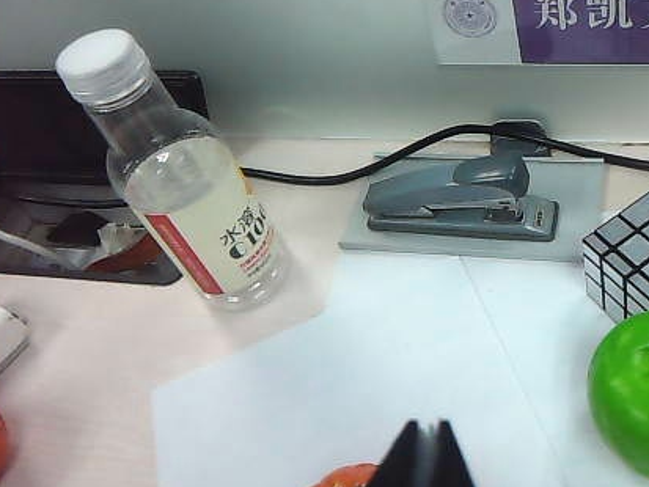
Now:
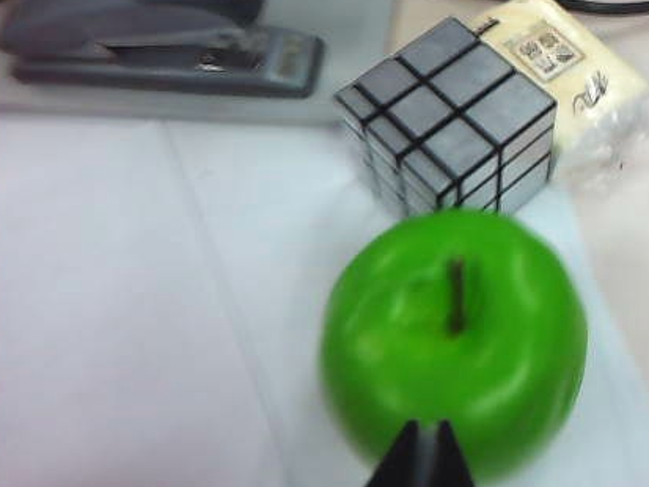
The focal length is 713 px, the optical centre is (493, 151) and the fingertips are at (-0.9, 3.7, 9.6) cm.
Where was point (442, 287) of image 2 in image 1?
out of view
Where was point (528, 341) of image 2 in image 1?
out of view
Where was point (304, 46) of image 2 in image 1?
[548, 207]
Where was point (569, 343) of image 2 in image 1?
out of view
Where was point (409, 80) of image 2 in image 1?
[628, 230]
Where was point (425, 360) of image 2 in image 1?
out of view
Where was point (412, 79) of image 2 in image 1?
[630, 229]
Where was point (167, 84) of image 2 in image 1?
[464, 232]
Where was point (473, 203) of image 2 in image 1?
out of view
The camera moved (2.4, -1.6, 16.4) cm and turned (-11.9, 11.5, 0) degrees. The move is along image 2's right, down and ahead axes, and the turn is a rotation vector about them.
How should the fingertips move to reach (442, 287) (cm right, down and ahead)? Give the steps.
Same point in image 1: out of view, so can't triangulate
Estimated depth ≈ 20.3 cm
Right of the camera = (x − centre x) × depth / focal length = (442 − 493) × 20.3 / 713 = -1.5 cm
Down from the camera = (y − centre y) × depth / focal length = (287 − 151) × 20.3 / 713 = 3.9 cm
From the fingertips = (right, down, depth) − fingertips = (-1.5, 3.9, 20.3) − (-0.9, 3.7, 9.6) = (-0.6, 0.2, 10.7) cm
Between the fingers? no
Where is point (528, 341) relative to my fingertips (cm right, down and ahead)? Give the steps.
Same point in image 1: out of view, so can't triangulate
Estimated depth ≈ 19.4 cm
Right of the camera = (x − centre x) × depth / focal length = (528 − 493) × 19.4 / 713 = 1.0 cm
Down from the camera = (y − centre y) × depth / focal length = (341 − 151) × 19.4 / 713 = 5.2 cm
From the fingertips = (right, down, depth) − fingertips = (1.0, 5.2, 19.4) − (-0.9, 3.7, 9.6) = (1.9, 1.5, 9.8) cm
Between the fingers? no
